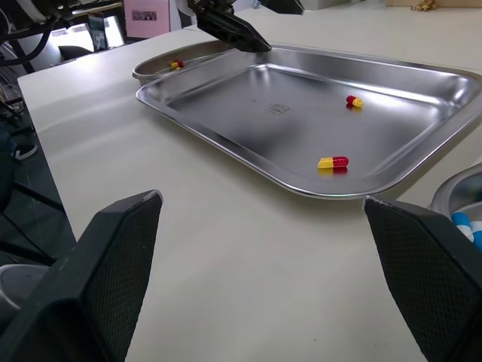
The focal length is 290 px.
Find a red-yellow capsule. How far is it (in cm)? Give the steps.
Pixel: (339, 161)
Edges: (317, 163), (347, 161)
Size in pixels = √((347 - 317)² + (163 - 161)²) = 30 px
Physical size ≈ 2.1 cm
Distance from the camera = focal length · physical size / size in pixels = 290 · 2.1 / 30 = 20.3 cm
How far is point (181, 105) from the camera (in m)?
0.355
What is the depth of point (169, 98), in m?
0.366
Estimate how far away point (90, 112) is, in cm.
38.8
